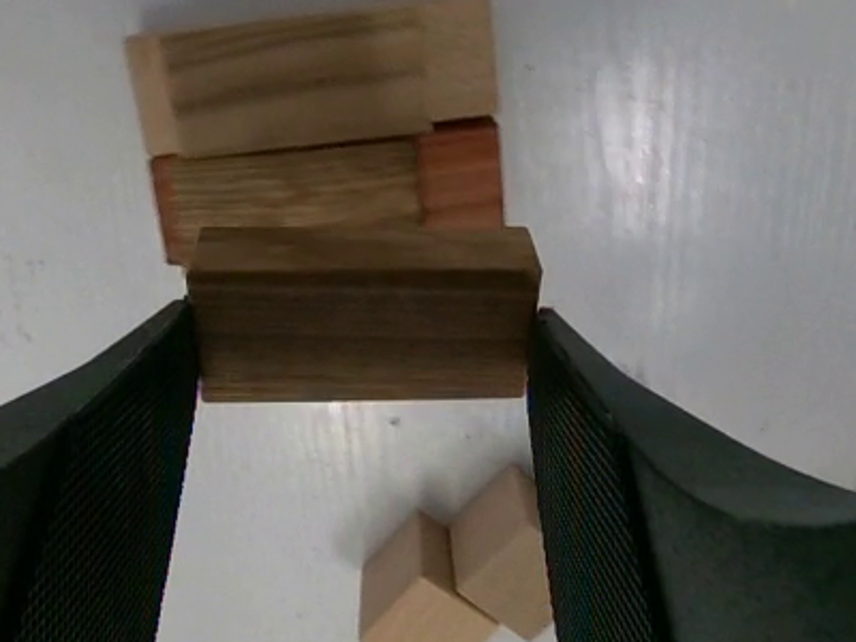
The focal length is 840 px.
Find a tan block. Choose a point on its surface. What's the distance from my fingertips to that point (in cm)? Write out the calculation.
Where the fingertips would meet: pixel (363, 321), depth ≈ 14.9 cm
Tan block: pixel (497, 536), depth ≈ 23.5 cm
Ahead = object depth − fingertip depth = 23.5 − 14.9 = 8.6 cm
Right of the fingertips ≈ 3.4 cm
Down from the fingertips ≈ 7.1 cm
Total distance = √(ahead² + right² + down²) = √(8.6² + 3.4² + 7.1²) = 11.7 cm
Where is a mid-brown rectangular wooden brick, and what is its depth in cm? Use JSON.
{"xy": [345, 185], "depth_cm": 19.5}
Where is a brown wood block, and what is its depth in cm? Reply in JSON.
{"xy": [416, 621], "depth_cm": 23.5}
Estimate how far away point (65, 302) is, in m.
0.234
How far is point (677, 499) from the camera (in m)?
0.068
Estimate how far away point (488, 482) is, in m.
0.255
